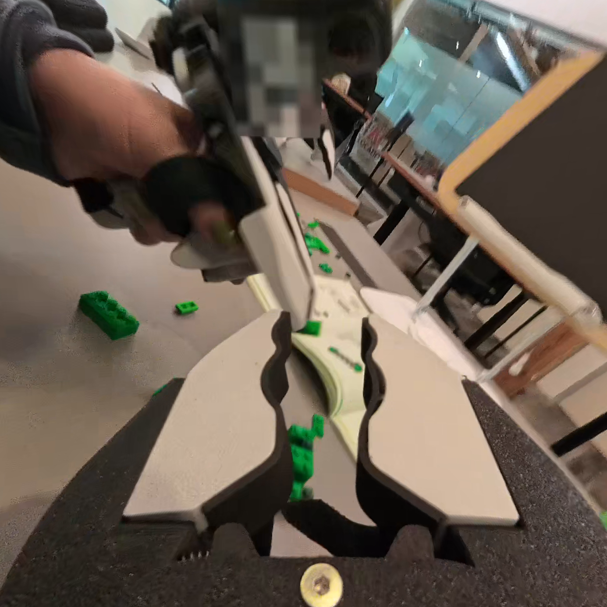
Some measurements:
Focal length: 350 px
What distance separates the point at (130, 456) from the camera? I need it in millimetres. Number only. 71
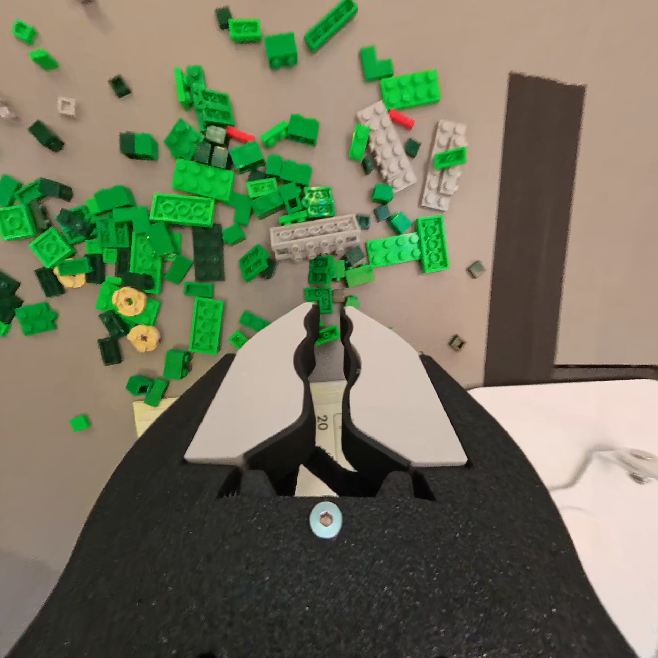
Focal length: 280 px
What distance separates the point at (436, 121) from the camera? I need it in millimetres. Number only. 160
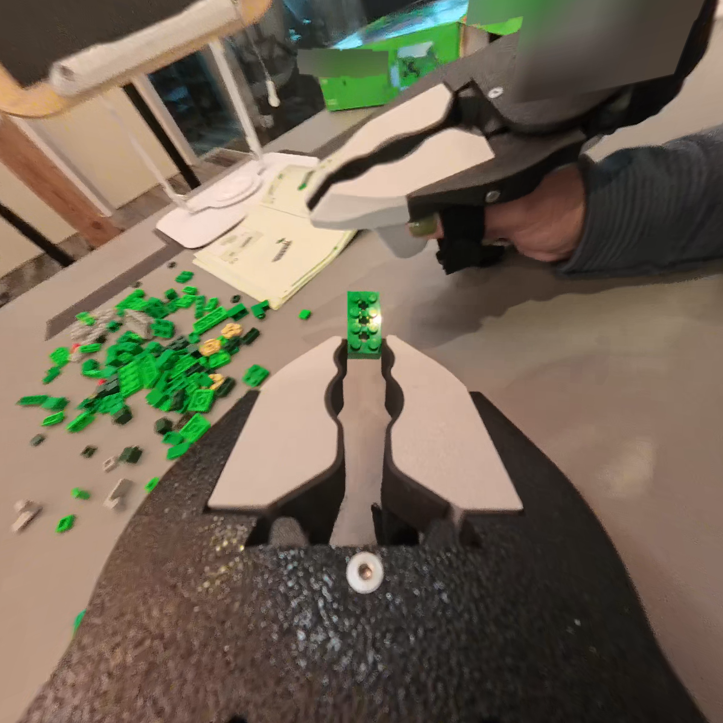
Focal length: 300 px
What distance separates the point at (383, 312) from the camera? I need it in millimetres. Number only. 229
